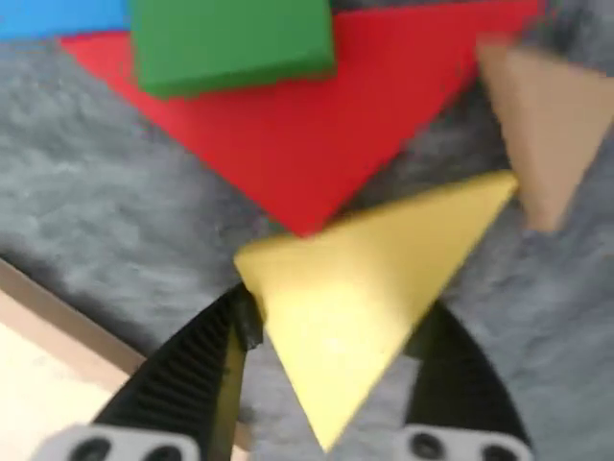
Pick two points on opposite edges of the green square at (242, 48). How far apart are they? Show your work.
Physical span: about 3.5 cm
Endpoints: (134, 48), (333, 48)
Span in the image = 333 - 134 = 199 px
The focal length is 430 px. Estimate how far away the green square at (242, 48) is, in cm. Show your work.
Depth = focal length * physical span / span in the image = 430 * 3.5 / 199 = 7.6 cm
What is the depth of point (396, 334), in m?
0.11
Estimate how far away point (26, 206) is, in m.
0.11
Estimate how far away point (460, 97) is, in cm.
9.2
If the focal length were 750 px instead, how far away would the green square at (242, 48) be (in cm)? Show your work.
Depth = focal length * physical span / span in the image = 750 * 3.5 / 199 = 13.2 cm
